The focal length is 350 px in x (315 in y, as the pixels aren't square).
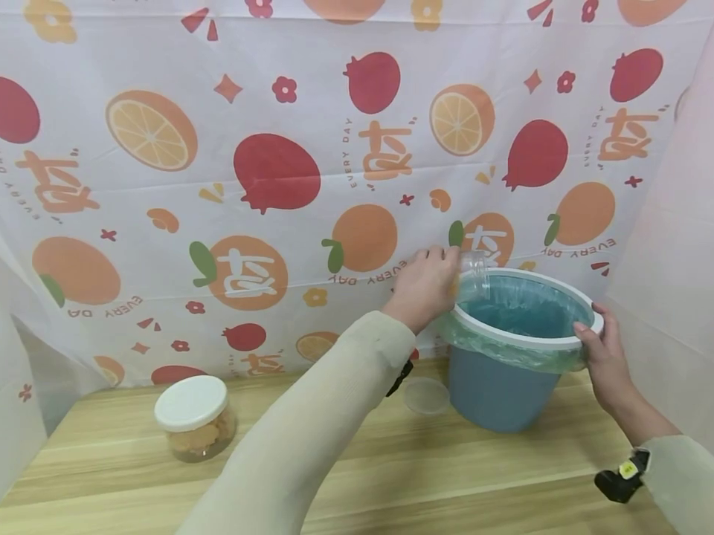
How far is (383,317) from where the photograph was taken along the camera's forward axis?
364 mm

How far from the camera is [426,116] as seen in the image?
49.1 cm

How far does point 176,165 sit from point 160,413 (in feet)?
1.27

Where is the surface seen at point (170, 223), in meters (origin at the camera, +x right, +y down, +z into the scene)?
(-0.262, -0.069, 0.498)

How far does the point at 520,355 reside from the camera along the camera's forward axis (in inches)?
18.30

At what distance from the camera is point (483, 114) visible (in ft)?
1.65

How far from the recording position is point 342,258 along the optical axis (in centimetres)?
57.7

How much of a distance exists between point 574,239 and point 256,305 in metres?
0.62

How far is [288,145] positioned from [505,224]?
40.1cm

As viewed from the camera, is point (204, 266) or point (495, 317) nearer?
point (204, 266)

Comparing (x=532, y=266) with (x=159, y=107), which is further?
(x=532, y=266)

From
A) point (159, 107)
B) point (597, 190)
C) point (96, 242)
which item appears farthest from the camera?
point (597, 190)

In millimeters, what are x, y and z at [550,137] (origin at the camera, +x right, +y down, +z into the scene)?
(311, -231, 555)

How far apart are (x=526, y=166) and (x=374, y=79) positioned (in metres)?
0.30

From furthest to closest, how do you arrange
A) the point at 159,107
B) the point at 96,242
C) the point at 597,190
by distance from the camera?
the point at 597,190 → the point at 96,242 → the point at 159,107

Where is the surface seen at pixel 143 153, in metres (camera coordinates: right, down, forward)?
(-0.273, -0.162, 0.453)

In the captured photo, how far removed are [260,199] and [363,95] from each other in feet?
0.69

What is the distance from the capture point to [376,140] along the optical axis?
1.622 ft

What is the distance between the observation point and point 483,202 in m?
0.59

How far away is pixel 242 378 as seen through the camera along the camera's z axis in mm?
707

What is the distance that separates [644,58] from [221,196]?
2.184 feet

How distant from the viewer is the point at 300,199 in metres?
0.51

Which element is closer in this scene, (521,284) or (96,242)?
(96,242)
